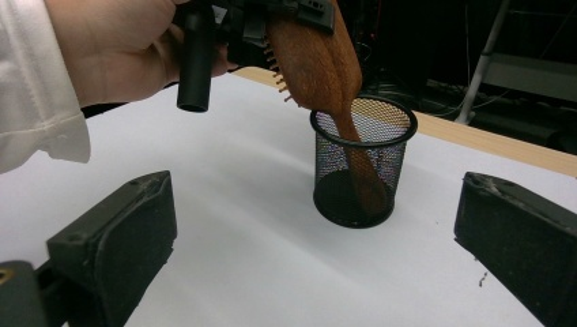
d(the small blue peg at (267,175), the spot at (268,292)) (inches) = No small blue peg in view
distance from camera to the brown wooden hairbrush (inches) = 9.7
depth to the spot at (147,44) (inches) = 7.8
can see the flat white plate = NO
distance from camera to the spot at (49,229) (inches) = 11.3
